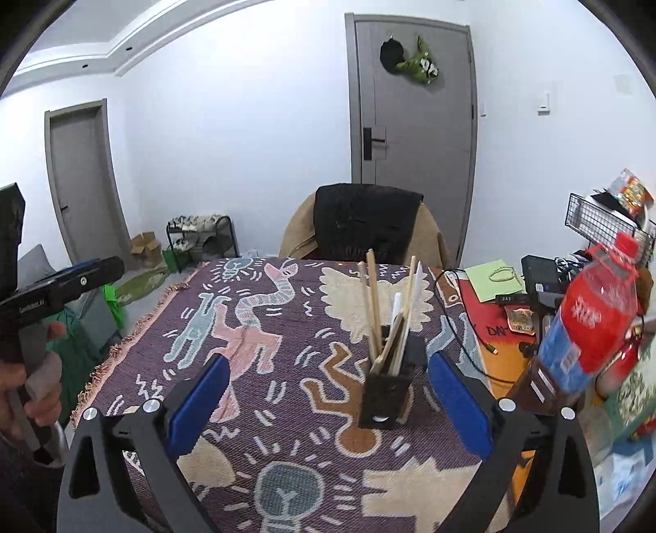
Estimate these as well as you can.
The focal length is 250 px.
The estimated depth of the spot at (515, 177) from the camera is 0.90m.
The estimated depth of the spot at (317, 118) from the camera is 1.45m.
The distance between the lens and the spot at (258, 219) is 1.94m.
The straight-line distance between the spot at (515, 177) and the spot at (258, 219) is 1.80m.
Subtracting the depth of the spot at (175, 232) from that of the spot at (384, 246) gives -1.24m.
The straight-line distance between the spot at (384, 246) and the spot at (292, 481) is 0.58m.
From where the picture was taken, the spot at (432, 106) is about 1.27m away.
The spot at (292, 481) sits 0.22m from the camera.
